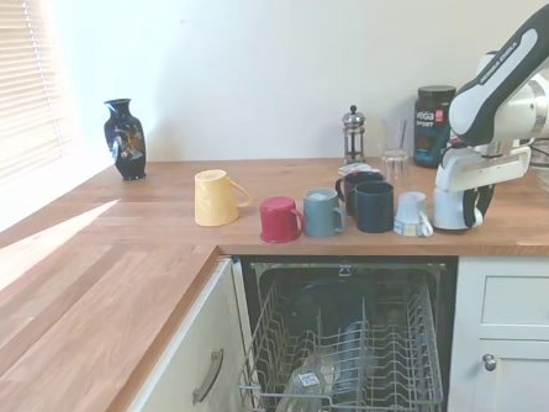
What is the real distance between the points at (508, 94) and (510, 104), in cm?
6.1
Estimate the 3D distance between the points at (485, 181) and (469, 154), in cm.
7.7
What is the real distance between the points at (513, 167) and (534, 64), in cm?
34.6
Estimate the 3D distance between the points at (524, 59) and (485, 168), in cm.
31.3
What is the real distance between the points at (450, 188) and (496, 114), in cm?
20.9
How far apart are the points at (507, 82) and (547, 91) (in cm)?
13.1
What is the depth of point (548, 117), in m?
0.772
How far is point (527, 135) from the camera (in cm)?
78.9
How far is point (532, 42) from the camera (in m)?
0.641
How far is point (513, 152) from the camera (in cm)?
92.8
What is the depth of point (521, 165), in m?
0.968
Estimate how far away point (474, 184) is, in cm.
94.2
